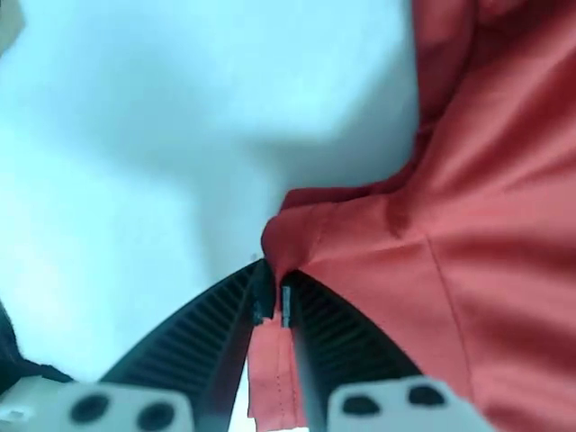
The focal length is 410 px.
Between the point at <386, 80> and the point at <337, 311>, the one lying at greater depth is the point at <386, 80>.
From the viewpoint of this photo, the point at <362, 92> is 13.5 cm away.
The estimated distance from the point at <423, 56> to the point at <89, 81> is 10.7 cm.
